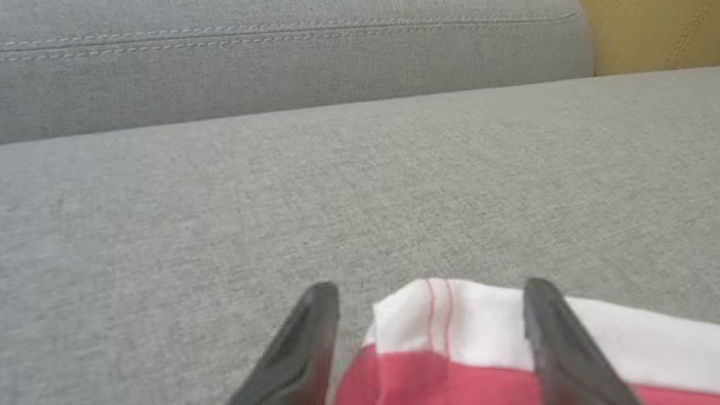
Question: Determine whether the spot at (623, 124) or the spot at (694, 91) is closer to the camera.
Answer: the spot at (623, 124)

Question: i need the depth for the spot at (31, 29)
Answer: 11.8 in

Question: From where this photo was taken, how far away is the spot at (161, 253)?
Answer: 5.5 in

